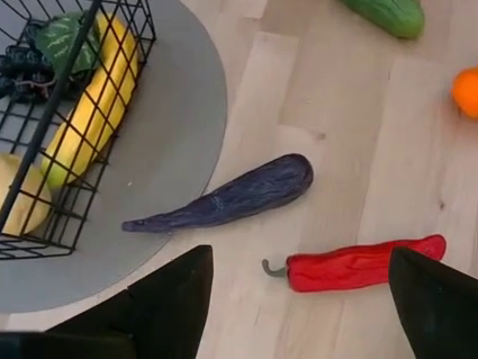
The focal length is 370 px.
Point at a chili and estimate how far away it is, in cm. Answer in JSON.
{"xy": [362, 266], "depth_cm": 28.3}
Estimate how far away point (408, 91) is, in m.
0.344
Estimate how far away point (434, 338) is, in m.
0.082
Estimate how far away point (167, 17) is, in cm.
39.9
